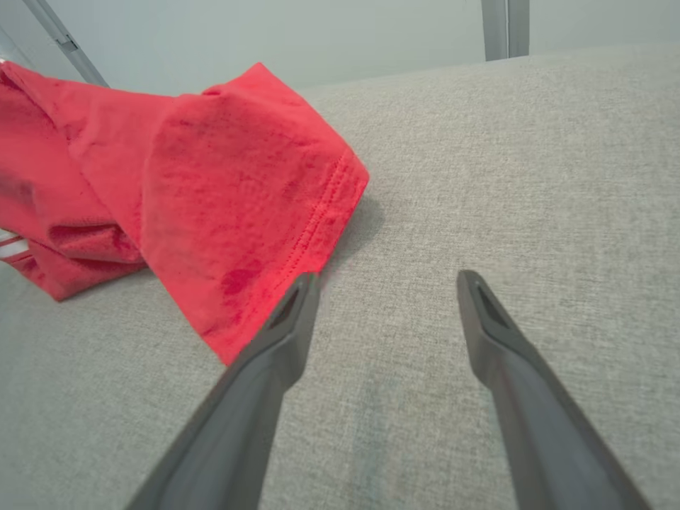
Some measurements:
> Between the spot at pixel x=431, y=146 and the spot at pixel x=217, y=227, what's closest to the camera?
The spot at pixel x=217, y=227.
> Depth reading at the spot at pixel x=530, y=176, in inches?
7 in.
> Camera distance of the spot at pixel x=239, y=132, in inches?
6 in.
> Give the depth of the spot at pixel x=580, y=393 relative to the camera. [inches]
4 in.
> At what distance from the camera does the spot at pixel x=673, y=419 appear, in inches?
4 in.
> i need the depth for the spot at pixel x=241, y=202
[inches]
7 in.
